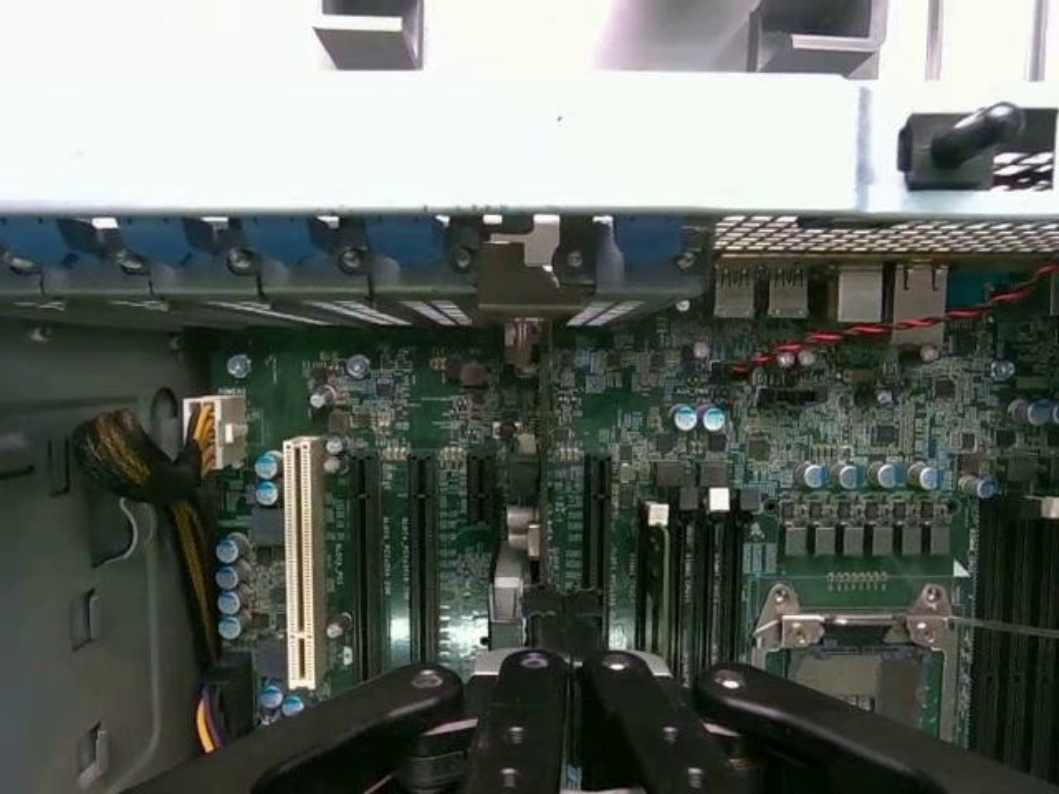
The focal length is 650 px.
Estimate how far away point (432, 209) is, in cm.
7.9
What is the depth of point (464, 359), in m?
0.23
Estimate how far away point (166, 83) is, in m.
0.08
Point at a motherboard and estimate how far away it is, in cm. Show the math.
Pixel: (616, 488)
Edges: (219, 506), (978, 527)
Apparent span = sqrt((978 - 219)**2 + (527 - 506)**2) = 759 px
Physical span ~ 27.4 cm
Depth = focal length * physical span / apparent span = 650 * 27.4 / 759 = 23.5 cm
